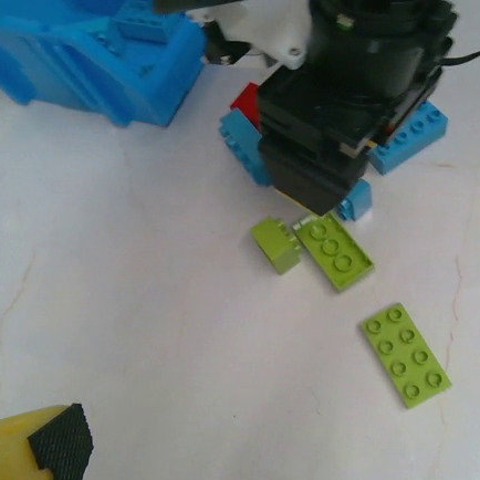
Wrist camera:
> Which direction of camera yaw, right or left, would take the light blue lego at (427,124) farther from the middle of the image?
Left
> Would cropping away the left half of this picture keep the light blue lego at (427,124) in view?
Yes
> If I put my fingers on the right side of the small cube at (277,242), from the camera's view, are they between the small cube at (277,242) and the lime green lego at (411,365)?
Yes
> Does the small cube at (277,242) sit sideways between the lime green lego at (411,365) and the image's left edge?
Yes
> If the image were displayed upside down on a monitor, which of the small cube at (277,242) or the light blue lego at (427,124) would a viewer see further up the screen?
The small cube
